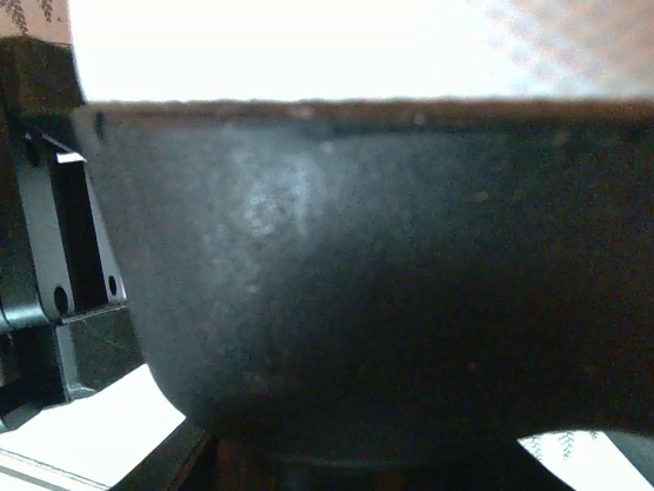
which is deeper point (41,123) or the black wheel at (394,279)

The farther one is point (41,123).

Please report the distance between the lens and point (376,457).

6.2 cm from the camera.

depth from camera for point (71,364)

11.4 cm from the camera.

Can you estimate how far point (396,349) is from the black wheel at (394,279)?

roughly 1.0 cm

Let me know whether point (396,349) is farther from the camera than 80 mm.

no

